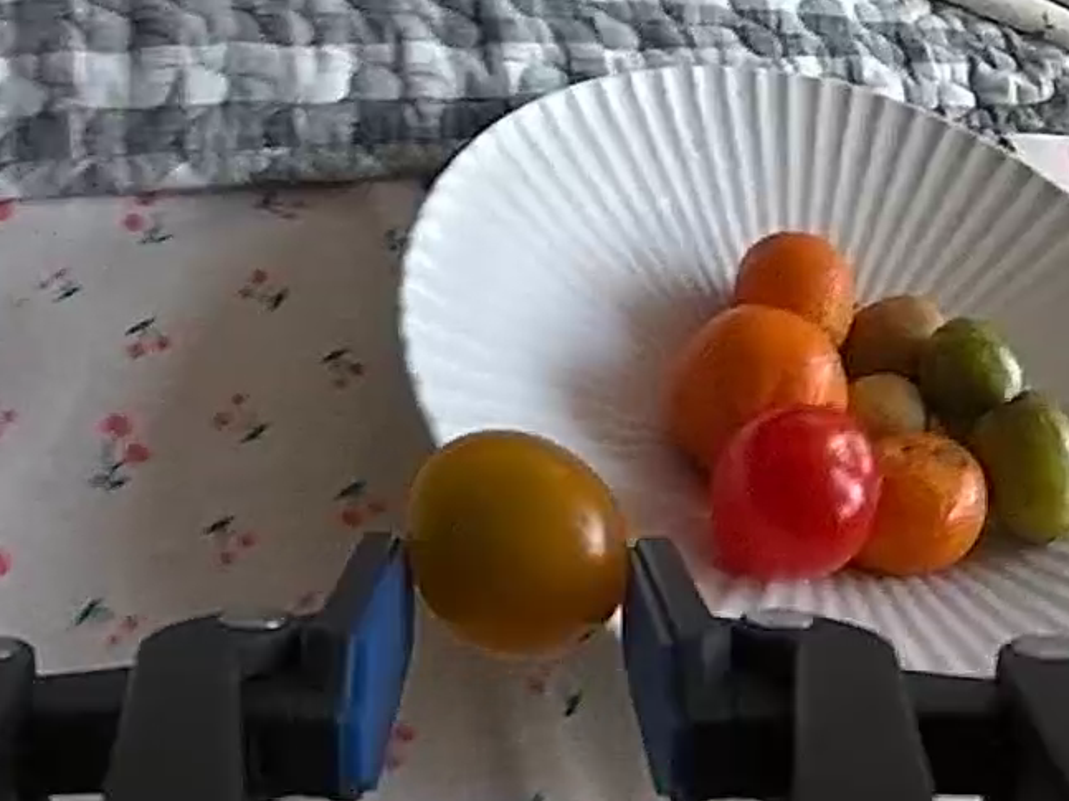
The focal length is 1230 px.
(1) If an ultrasonic sensor beside the lens pinged both, which echo would return first: the red tomato located at <797, 488> or the yellow tomato located at <513, 524>?
Solution: The yellow tomato
(2) If the only one of the red tomato located at <797, 488> and the yellow tomato located at <513, 524> left unmoved is the one nearest the lens, is the yellow tomato located at <513, 524> left unmoved?
Solution: Yes
(3) Suppose a gust pushed the red tomato located at <797, 488> leftward in the camera's view. Would that bring it nearer to the yellow tomato located at <513, 524> side to side?
Solution: Yes
